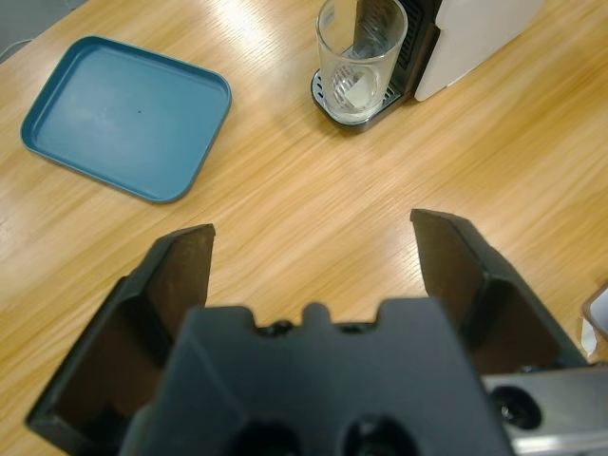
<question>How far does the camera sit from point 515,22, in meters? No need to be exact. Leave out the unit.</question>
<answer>0.29</answer>
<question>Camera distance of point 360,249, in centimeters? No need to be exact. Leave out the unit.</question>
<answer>30</answer>
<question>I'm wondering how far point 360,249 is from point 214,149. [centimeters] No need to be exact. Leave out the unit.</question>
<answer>20</answer>
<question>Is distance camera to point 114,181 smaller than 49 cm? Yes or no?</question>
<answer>yes</answer>
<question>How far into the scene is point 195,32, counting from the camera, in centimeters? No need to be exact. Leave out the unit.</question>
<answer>36</answer>
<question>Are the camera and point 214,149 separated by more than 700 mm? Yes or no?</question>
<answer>no</answer>
